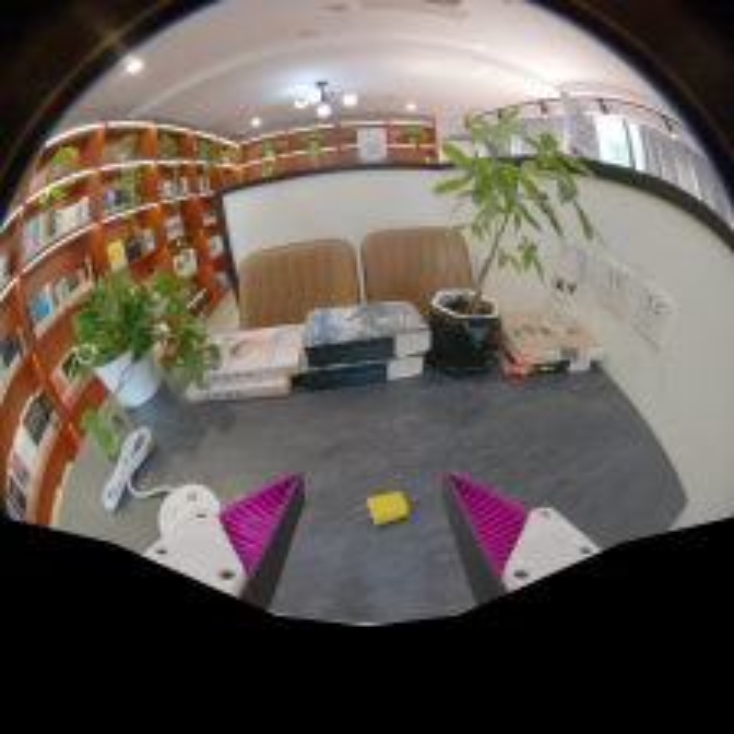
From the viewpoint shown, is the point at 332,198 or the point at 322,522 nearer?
the point at 322,522

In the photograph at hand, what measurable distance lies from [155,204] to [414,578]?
2800mm

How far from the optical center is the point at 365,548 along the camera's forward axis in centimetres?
26.5

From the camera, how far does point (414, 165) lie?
1.176 meters

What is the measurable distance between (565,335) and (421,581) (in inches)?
20.71

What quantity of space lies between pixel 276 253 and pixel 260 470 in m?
0.744

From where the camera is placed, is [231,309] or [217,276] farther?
[217,276]

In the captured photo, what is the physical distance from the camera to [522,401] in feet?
1.389

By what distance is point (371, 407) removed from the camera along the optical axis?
44.5 centimetres

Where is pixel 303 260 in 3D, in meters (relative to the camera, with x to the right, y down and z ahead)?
(-0.212, -0.346, 0.880)

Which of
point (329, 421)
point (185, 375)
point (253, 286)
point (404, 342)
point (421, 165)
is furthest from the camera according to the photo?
point (421, 165)

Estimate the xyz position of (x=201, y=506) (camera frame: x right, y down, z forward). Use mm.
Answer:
(-203, 171, 274)

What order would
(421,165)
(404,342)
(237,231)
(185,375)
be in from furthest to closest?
(237,231), (421,165), (185,375), (404,342)

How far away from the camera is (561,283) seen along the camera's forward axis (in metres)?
0.439

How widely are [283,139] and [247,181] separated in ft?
11.783

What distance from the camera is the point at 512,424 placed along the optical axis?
387 millimetres

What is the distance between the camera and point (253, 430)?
41.8 cm

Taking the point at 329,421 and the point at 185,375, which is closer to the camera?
the point at 329,421

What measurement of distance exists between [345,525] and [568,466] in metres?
0.308

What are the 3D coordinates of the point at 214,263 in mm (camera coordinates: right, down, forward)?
(-1976, -1320, 3152)

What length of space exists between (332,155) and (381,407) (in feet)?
15.529

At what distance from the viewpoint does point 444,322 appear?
45.7 centimetres

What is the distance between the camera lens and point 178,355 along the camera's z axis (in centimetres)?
47.8
